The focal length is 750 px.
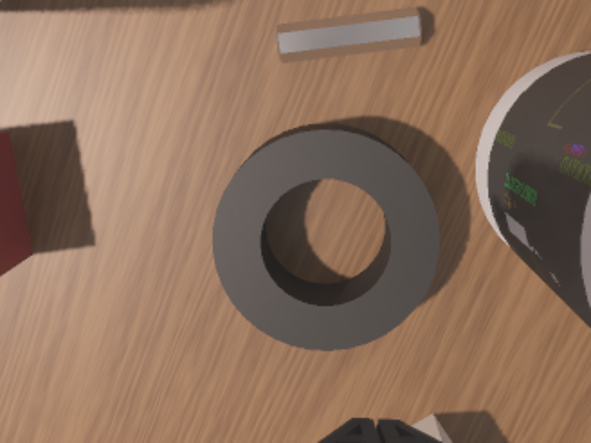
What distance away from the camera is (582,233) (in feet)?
0.382

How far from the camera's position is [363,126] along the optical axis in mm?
196

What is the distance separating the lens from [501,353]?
8.19 inches

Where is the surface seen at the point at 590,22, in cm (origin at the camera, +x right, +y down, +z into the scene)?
(7.5, -5.0, 18.9)

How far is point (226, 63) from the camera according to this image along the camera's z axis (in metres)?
0.194

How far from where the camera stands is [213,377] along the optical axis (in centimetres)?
21.2

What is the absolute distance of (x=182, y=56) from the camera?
0.194 meters

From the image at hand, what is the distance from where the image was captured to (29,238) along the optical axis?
20.6 cm

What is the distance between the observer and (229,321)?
0.685 feet

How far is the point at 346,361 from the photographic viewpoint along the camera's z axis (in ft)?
0.689
